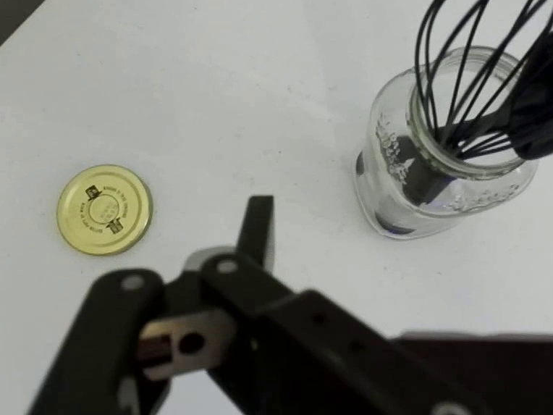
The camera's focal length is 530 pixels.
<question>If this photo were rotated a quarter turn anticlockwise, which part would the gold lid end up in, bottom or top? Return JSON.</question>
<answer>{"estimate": "bottom"}</answer>
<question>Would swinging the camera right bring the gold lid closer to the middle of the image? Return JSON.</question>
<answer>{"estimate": "no"}</answer>
